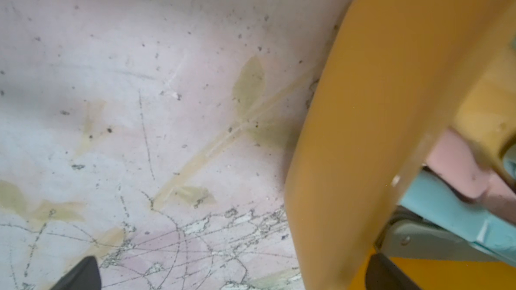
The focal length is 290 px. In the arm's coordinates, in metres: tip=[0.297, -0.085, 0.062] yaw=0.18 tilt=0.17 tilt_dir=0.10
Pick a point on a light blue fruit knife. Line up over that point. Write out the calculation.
Light blue fruit knife: pixel (428, 199)
Where the gripper would land: (219, 172)
Offset right in the picture: about 0.095 m
Offset up in the picture: about -0.009 m
Picture right, in the arm's axes = (cos(yaw), sin(yaw)) = (cos(0.18), sin(0.18)) = (0.984, 0.179)
Picture up, in the arm's axes = (-sin(yaw), cos(yaw)) = (-0.179, 0.984)
Move = offset right * picture right + offset up * picture up = 0.095 * (0.984, 0.179) + (-0.009) * (-0.179, 0.984) = (0.095, 0.008) m
Goal = tip + move = (0.297, -0.085) + (0.095, 0.008) = (0.392, -0.077) m
Distance to move = sqrt(0.095^2 + 0.008^2) = 0.095 m
Lined up before moving (within 0.02 m)? 0.095 >= 0.02, so no
